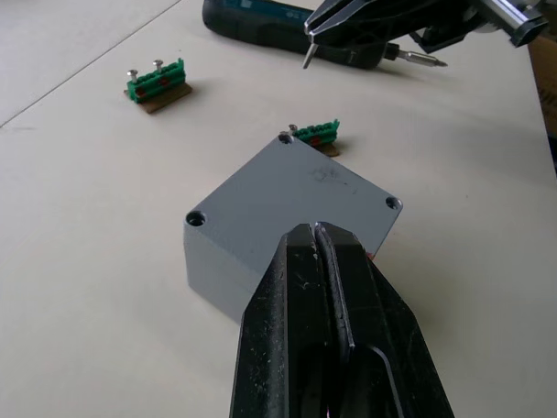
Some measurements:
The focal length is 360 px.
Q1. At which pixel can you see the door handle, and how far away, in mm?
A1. door handle not found

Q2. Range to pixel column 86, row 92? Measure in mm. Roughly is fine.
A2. 265mm

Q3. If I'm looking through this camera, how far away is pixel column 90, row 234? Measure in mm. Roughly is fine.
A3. 199mm

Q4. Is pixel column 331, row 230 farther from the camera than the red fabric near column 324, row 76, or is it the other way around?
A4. not in this picture

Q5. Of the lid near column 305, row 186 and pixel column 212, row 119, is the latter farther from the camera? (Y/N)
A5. Y

